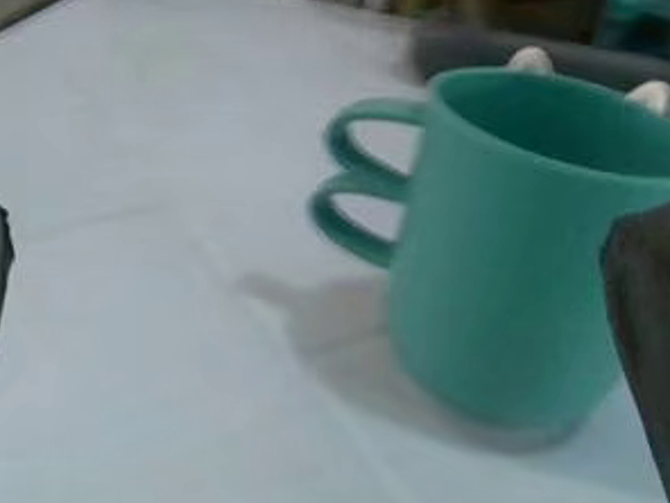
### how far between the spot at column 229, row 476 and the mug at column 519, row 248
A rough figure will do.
10 centimetres

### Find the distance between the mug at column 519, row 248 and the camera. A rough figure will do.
24 centimetres

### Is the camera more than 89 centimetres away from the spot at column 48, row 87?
No

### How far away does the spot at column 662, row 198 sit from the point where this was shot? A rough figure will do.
23 centimetres

